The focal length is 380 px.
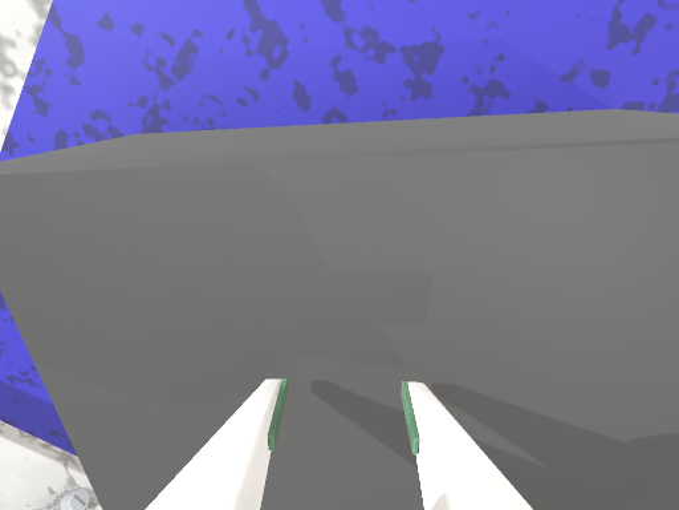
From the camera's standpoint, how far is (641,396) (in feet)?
0.344

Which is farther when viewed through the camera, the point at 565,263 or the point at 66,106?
the point at 66,106

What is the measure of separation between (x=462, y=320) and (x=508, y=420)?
0.038 m

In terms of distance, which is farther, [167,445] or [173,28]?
[173,28]

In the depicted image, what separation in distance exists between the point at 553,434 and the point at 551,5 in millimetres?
149

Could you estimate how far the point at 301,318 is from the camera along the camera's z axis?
99 mm

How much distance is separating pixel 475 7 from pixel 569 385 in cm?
13.4

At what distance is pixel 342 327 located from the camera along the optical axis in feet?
0.326

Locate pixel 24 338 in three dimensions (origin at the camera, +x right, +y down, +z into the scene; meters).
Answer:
(-0.087, 0.023, 0.105)

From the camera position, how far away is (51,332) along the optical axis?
10.4 centimetres

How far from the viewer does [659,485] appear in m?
0.119

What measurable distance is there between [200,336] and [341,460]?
6.0 centimetres

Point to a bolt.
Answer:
(70, 501)

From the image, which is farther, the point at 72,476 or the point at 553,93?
the point at 72,476

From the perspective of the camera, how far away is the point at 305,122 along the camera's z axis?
0.160 m

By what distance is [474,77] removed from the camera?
151mm

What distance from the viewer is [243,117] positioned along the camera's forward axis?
0.160 metres

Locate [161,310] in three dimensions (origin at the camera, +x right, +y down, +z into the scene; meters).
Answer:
(-0.047, 0.014, 0.099)

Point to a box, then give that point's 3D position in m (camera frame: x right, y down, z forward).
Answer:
(361, 300), at (0.006, 0.012, 0.096)
